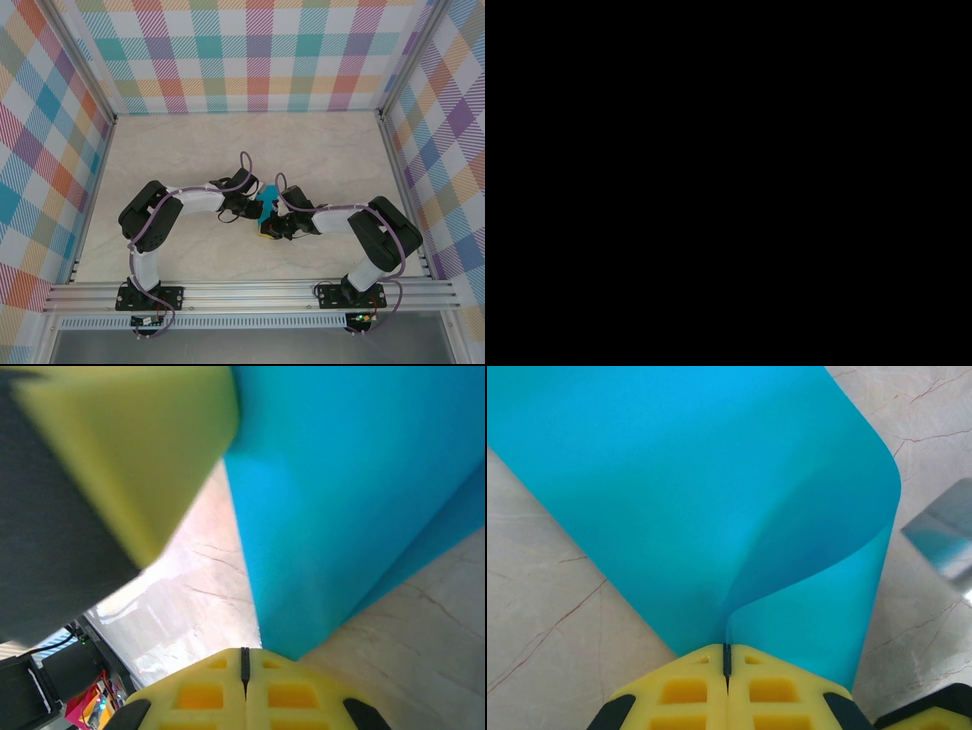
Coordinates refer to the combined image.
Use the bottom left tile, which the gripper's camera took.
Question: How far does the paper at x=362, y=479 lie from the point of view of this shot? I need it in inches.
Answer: 2.1

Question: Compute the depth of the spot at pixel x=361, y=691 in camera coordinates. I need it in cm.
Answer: 7.5

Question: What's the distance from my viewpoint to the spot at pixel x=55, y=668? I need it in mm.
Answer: 364

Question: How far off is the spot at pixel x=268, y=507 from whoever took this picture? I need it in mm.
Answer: 73

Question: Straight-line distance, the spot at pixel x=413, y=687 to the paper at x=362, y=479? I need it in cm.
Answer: 4.4

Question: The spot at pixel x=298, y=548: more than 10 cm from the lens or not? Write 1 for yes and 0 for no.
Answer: 0

